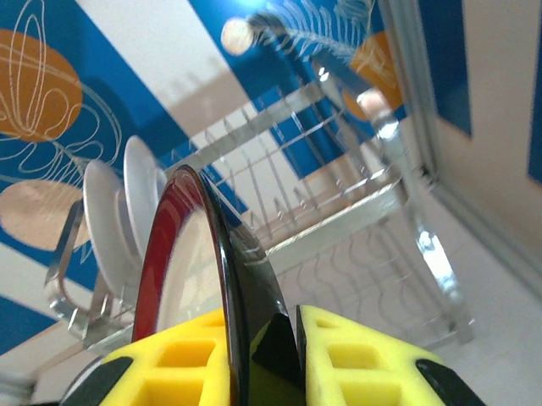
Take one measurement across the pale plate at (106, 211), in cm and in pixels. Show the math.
Actual span ~ 16.5 cm
Edge pixels: (94, 160), (129, 304)
Span in pixels = sqrt((129 - 94)**2 + (304 - 160)**2) = 148 px
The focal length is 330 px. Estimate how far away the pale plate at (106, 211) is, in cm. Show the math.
Depth = focal length * actual span / span in pixels = 330 * 16.5 / 148 = 36.8 cm
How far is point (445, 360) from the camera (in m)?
0.491
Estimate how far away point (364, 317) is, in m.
0.549
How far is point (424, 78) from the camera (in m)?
0.582
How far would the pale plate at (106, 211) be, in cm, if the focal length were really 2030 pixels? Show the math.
Depth = focal length * actual span / span in pixels = 2030 * 16.5 / 148 = 226.3 cm
